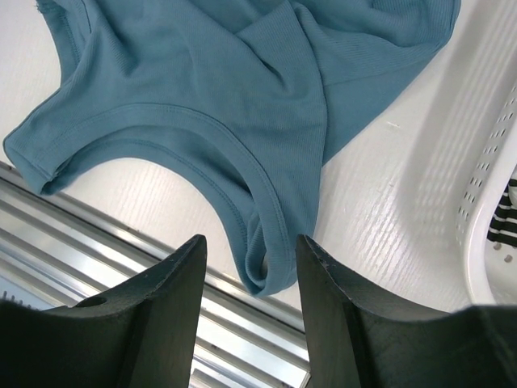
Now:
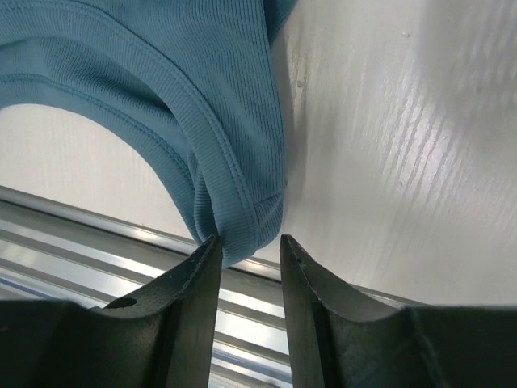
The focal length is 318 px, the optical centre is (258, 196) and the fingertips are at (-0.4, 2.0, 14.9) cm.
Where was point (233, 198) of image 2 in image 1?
[281, 252]
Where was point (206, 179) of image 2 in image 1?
[265, 237]
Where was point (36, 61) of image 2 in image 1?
[166, 138]
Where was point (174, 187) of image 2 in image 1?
[232, 238]
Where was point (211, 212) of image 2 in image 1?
[262, 259]
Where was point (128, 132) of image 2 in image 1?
[213, 196]
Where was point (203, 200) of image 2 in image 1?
[254, 250]
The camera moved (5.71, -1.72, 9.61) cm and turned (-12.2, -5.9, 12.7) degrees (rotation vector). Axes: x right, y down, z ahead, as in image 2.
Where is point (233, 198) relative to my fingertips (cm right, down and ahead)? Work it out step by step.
In image 1: (281, 252)
Lens distortion: small
With the camera's turn undone = (281, 252) rotated by (12.2, 5.9, -12.7) degrees = (318, 174)
Disparity in x = 318 - 233 = 85 px
Pixels from centre = 318 - 258 = 60 px
Depth = (focal length × move right - pixels from centre × move ahead) / disparity = (318 × 5.71 - 60 × 9.61) / 85 = (1815.78 - 576.6) / 85 = 1239.18 / 85 = 14.6 cm
Right of the camera = (x - centre x) × depth / focal length = (233 - 258) × 14.6 / 318 = -1.1 cm
Down from the camera = (y - centre y) × depth / focal length = (198 - 196) × 14.6 / 318 = 0.1 cm
From the fingertips = (right, down, depth) - fingertips = (-1.1, 0.1, 14.6) - (-0.4, 2.0, 14.9) = (-0.7, -1.9, -0.3) cm
Between the fingers? maybe
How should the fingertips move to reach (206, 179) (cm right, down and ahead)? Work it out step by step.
In image 1: (265, 237)
Lens distortion: small
With the camera's turn undone = (265, 237) rotated by (12.2, 5.9, -12.7) degrees = (299, 163)
Disparity in x = 299 - 206 = 93 px
Pixels from centre = 299 - 258 = 41 px
Depth = (focal length × move right - pixels from centre × move ahead) / disparity = (318 × 5.71 - 41 × 9.61) / 93 = (1815.78 - 394.01) / 93 = 1421.77 / 93 = 15.3 cm
Right of the camera = (x - centre x) × depth / focal length = (206 - 258) × 15.3 / 318 = -2.5 cm
Down from the camera = (y - centre y) × depth / focal length = (179 - 196) × 15.3 / 318 = -0.8 cm
From the fingertips = (right, down, depth) - fingertips = (-2.5, -0.8, 15.3) - (-0.4, 2.0, 14.9) = (-2.1, -2.8, 0.4) cm
Between the fingers? no
